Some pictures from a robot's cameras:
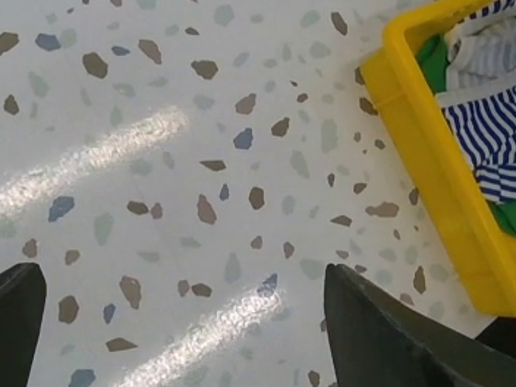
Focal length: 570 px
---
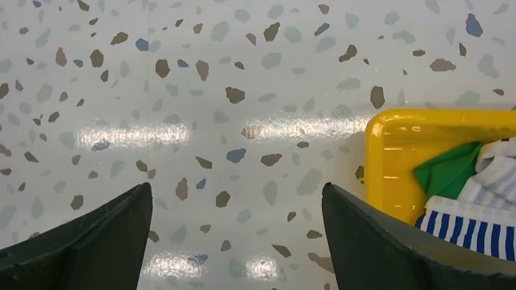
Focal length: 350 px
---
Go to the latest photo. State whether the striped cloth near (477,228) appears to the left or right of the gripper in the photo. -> Right.
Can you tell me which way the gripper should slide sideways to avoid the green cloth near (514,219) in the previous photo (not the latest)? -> Left.
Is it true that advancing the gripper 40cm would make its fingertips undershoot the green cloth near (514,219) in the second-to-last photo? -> No.
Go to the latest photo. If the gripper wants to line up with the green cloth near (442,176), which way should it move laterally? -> Right.
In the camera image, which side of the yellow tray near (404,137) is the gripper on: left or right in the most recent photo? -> Left.
